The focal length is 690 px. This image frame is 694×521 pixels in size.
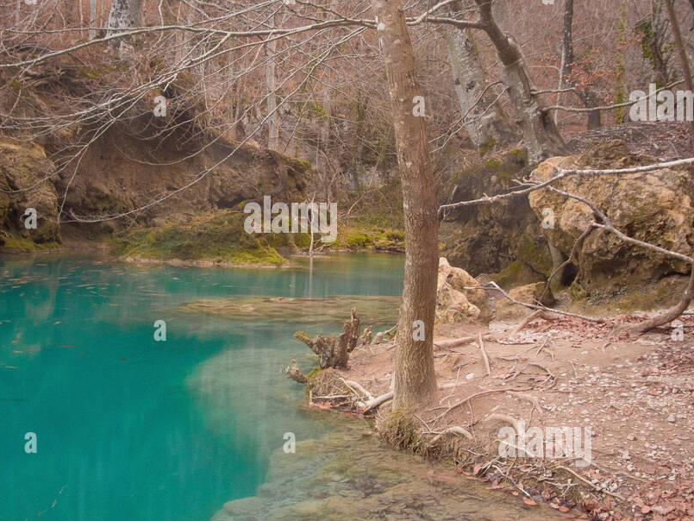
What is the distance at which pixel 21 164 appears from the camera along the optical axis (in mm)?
18157

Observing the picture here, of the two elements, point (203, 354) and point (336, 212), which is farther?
point (336, 212)

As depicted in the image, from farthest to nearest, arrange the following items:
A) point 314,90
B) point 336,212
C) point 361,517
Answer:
point 336,212 > point 314,90 > point 361,517

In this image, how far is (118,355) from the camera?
30.9ft

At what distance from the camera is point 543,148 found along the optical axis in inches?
439

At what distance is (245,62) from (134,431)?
453cm

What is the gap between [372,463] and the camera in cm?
591

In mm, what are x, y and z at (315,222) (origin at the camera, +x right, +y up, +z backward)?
(-1226, 1437, -25673)

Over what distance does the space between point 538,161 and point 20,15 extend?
7.76 m

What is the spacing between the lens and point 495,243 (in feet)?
44.1

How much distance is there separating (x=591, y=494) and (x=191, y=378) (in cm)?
524

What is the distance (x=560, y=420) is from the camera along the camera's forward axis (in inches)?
226

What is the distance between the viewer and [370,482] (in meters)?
5.49

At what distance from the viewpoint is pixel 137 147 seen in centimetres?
2241

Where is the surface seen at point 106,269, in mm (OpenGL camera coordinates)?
(-6289, -237, -17458)

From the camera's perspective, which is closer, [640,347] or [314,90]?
[640,347]

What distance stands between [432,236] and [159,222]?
54.6 ft

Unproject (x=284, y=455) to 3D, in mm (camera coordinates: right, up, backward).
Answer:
(-580, -1770, -6218)

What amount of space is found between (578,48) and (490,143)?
15.8 m

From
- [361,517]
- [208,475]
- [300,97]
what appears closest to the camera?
[361,517]

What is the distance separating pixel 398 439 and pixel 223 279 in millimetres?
11211

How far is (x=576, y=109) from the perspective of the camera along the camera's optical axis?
294 inches

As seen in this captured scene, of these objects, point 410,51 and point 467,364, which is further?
point 467,364
